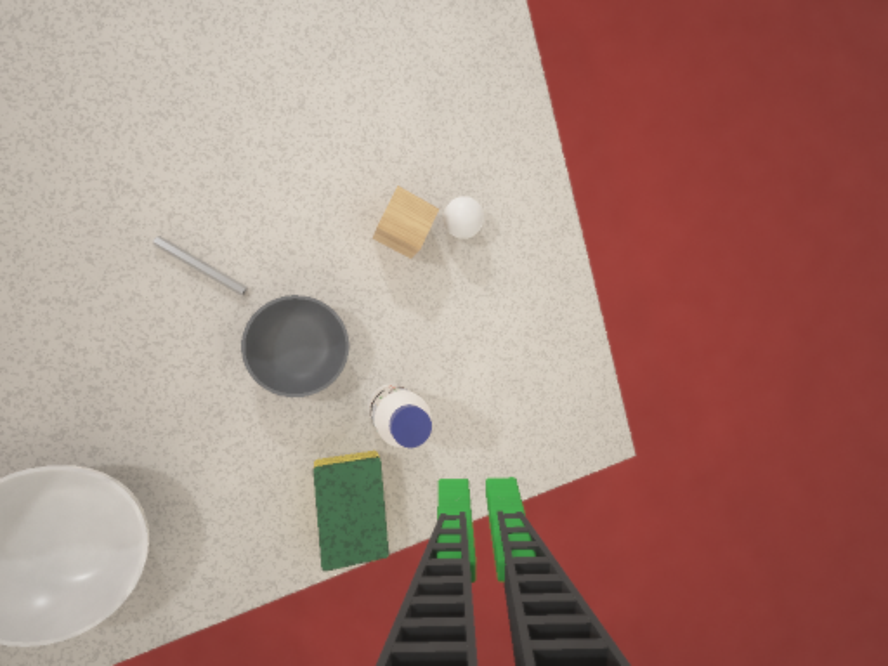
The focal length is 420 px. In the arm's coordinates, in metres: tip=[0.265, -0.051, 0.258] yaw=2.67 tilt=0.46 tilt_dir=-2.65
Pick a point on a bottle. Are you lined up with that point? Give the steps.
Bottle: pixel (399, 417)
Where the gripper would land: (400, 413)
Gap right in the image ≈ -0.001 m
Gap up in the image ≈ -0.003 m
Image right, in the arm's axes = (cos(yaw), sin(yaw)) = (cos(2.67), sin(2.67)) = (-0.891, 0.454)
Image up, in the arm's axes = (-sin(yaw), cos(yaw)) = (-0.454, -0.891)
Move = gap right × image right + gap up × image up = -0.001 × (-0.891, 0.454) + (-0.003) × (-0.454, -0.891) = (0.002, 0.002) m
Goal = tip + move = (0.265, -0.051) + (0.002, 0.002) = (0.267, -0.049) m
Length of the move = √(0.002² + 0.002²) = 0.003 m
Lined up (within 0.02 m)? 0.003 < 0.02, so yes
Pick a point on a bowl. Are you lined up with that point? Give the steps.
Bowl: pixel (295, 346)
Where the gripper would land: (400, 413)
Gap right in the image ≈ -0.078 m
Gap up in the image ≈ 0.051 m
Image right, in the arm's axes = (cos(yaw), sin(yaw)) = (cos(2.67), sin(2.67)) = (-0.891, 0.454)
Image up, in the arm's axes = (-sin(yaw), cos(yaw)) = (-0.454, -0.891)
Move = gap right × image right + gap up × image up = -0.078 × (-0.891, 0.454) + 0.051 × (-0.454, -0.891) = (0.046, -0.081) m
Goal = tip + move = (0.265, -0.051) + (0.046, -0.081) = (0.311, -0.132) m
Length of the move = √(0.046² + (-0.081)²) = 0.093 m
Lined up (within 0.02 m)? 0.093 ≥ 0.02, so no
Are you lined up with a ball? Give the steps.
Ball: pixel (463, 217)
Where the gripper would land: (400, 413)
Gap right in the image ≈ 0.075 m
Gap up in the image ≈ 0.167 m
Image right, in the arm's axes = (cos(yaw), sin(yaw)) = (cos(2.67), sin(2.67)) = (-0.891, 0.454)
Image up, in the arm's axes = (-sin(yaw), cos(yaw)) = (-0.454, -0.891)
Move = gap right × image right + gap up × image up = 0.075 × (-0.891, 0.454) + 0.167 × (-0.454, -0.891) = (-0.143, -0.115) m
Goal = tip + move = (0.265, -0.051) + (-0.143, -0.115) = (0.122, -0.166) m
Length of the move = √((-0.143)² + (-0.115)²) = 0.184 m
Lined up (within 0.02 m)? 0.184 ≥ 0.02, so no
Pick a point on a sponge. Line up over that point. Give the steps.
Sponge: pixel (351, 510)
Where the gripper would land: (400, 413)
Gap right in the image ≈ -0.033 m
Gap up in the image ≈ -0.094 m
Image right, in the arm's axes = (cos(yaw), sin(yaw)) = (cos(2.67), sin(2.67)) = (-0.891, 0.454)
Image up, in the arm's axes = (-sin(yaw), cos(yaw)) = (-0.454, -0.891)
Move = gap right × image right + gap up × image up = -0.033 × (-0.891, 0.454) + (-0.094) × (-0.454, -0.891) = (0.072, 0.069) m
Goal = tip + move = (0.265, -0.051) + (0.072, 0.069) = (0.337, 0.018) m
Length of the move = √(0.072² + 0.069²) = 0.100 m
Lined up before moving (within 0.02 m)? 0.100 ≥ 0.02, so no
